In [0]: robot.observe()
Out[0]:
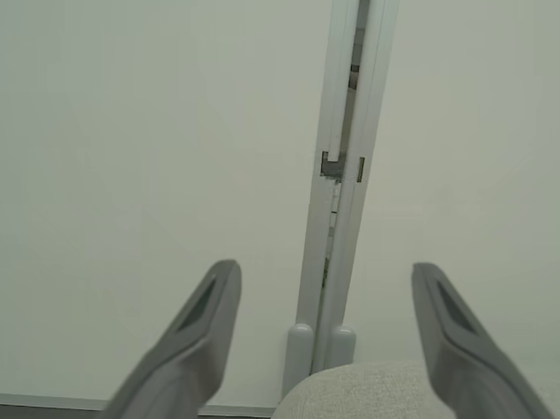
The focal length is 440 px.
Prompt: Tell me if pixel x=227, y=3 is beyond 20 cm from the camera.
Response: yep

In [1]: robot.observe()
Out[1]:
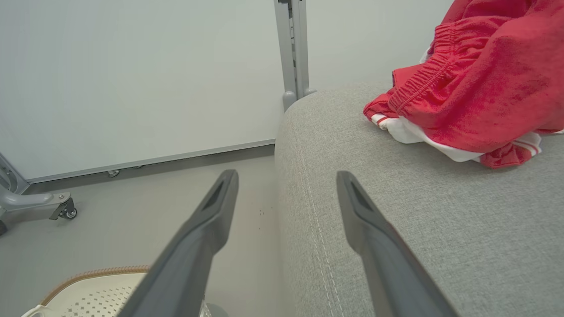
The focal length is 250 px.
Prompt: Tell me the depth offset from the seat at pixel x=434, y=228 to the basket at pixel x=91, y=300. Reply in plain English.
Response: The range offset of the basket at pixel x=91, y=300 beyond the seat at pixel x=434, y=228 is 24.7 cm.

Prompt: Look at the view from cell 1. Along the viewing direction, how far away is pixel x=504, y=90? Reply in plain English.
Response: Pixel x=504, y=90 appears at a camera distance of 19.1 cm.

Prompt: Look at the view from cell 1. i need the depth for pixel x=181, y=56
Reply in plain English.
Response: The distance from the camera to pixel x=181, y=56 is 65.5 cm.

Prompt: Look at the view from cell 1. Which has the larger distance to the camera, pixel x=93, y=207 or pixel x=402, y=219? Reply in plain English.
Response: Of pixel x=93, y=207 and pixel x=402, y=219, the one sitting further away is pixel x=93, y=207.

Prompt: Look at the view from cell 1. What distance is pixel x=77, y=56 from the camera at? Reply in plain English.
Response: Pixel x=77, y=56 appears at a camera distance of 61.8 cm.

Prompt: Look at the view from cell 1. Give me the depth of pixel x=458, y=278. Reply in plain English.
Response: The range from the camera to pixel x=458, y=278 is 17.1 cm.

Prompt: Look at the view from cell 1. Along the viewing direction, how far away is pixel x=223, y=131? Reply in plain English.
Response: Pixel x=223, y=131 is at a depth of 80.3 cm.

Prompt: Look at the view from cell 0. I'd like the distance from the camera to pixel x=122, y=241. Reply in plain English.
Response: The camera sees pixel x=122, y=241 at a depth of 62.4 cm.

